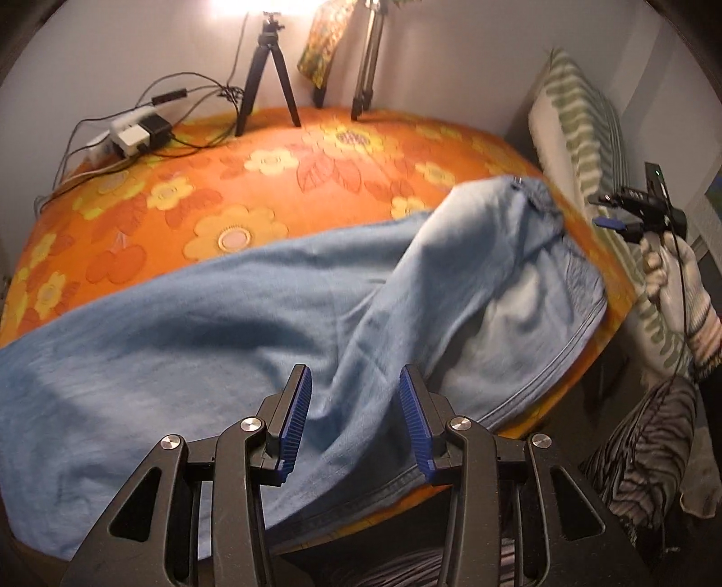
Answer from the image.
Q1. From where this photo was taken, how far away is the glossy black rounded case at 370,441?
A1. not in the image

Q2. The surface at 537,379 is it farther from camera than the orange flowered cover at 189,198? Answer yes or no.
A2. no

